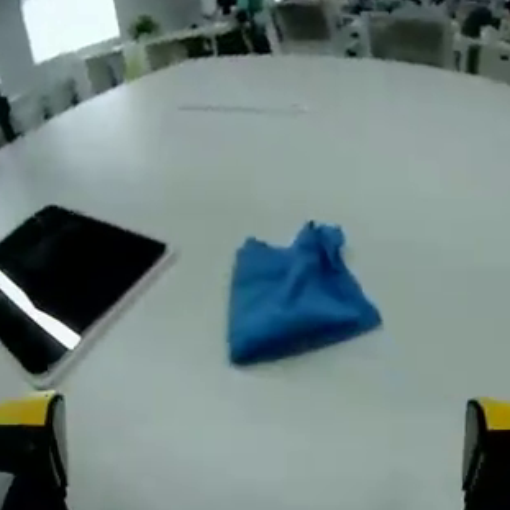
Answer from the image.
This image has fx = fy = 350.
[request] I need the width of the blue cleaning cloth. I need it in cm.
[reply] about 8.7 cm
